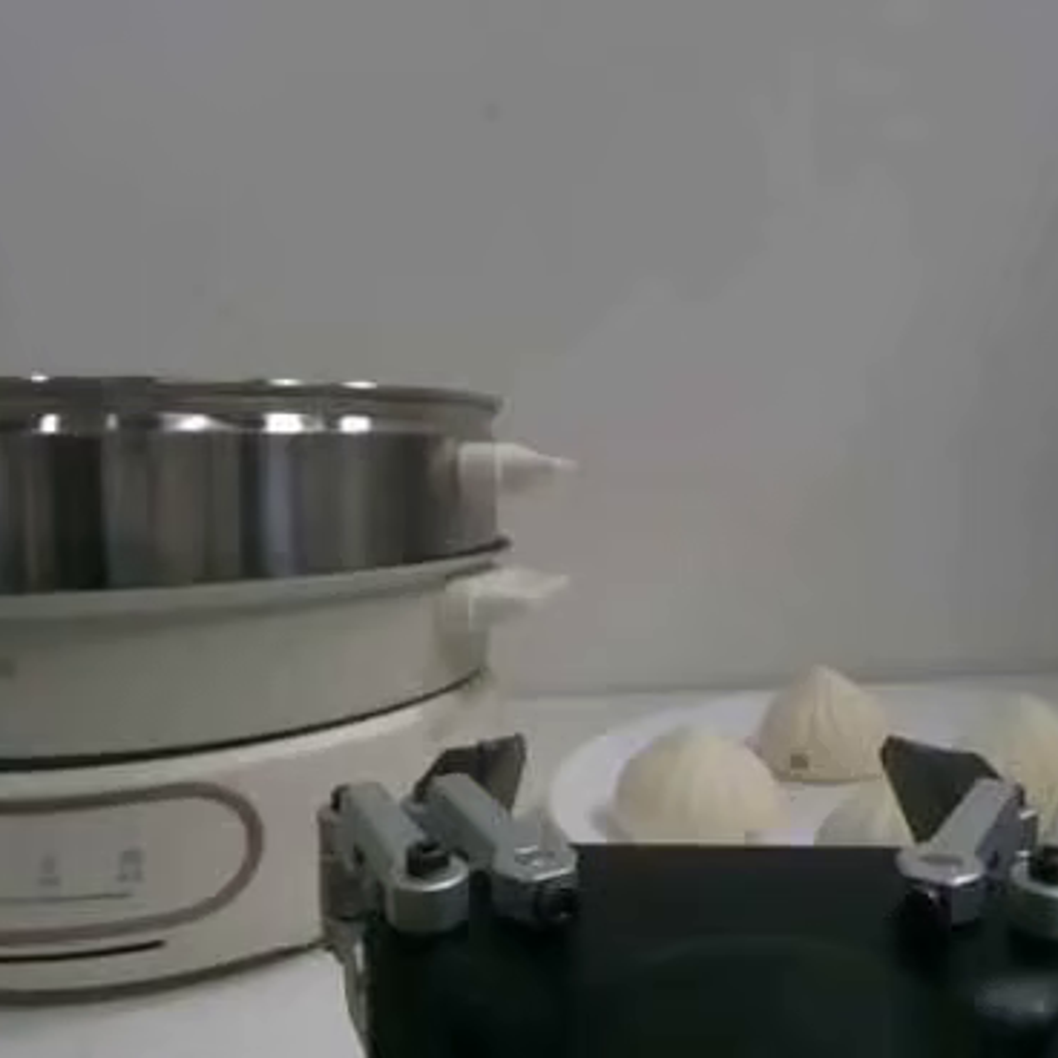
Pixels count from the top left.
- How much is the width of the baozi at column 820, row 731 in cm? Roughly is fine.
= 8
